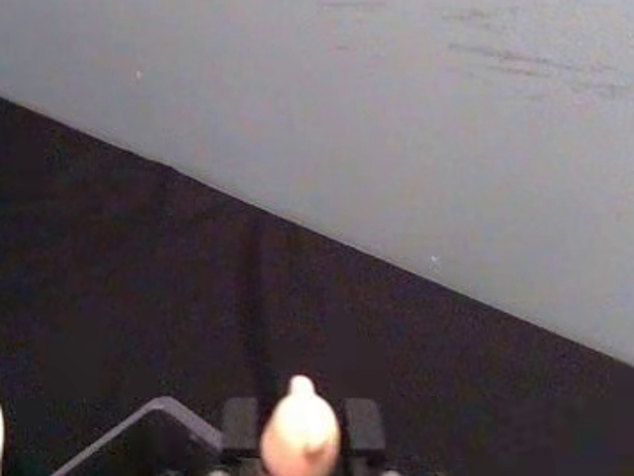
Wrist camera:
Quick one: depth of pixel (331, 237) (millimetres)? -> around 523mm
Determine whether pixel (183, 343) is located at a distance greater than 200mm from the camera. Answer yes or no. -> yes
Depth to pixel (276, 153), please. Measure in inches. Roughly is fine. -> around 21in
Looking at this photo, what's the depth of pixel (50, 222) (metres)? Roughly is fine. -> around 0.51m
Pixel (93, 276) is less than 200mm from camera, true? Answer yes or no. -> no
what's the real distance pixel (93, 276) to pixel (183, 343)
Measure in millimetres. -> around 94mm
